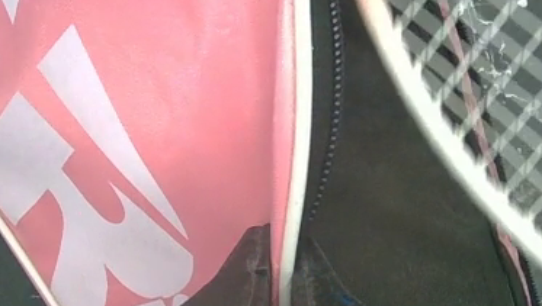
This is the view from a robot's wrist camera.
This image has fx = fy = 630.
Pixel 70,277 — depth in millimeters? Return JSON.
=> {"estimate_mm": 269}
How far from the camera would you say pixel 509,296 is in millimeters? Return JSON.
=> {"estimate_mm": 271}
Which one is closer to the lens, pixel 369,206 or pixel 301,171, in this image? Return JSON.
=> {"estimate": "pixel 301,171"}
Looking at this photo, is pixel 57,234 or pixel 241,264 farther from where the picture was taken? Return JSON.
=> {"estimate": "pixel 57,234"}
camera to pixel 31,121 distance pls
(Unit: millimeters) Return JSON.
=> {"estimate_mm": 263}
